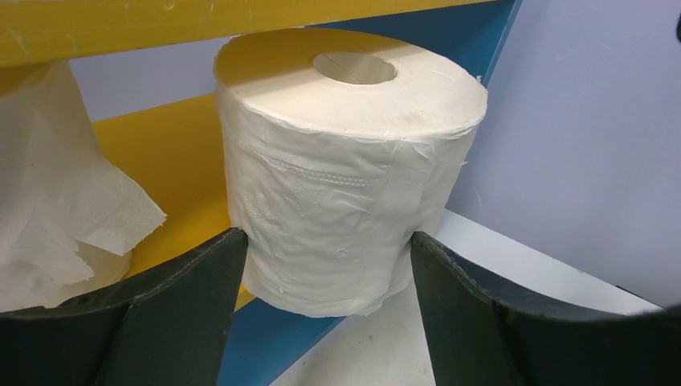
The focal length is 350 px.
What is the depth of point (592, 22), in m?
0.340
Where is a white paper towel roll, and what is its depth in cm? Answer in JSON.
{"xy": [353, 110], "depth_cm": 11.1}
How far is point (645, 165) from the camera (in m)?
0.372
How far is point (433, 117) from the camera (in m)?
0.114
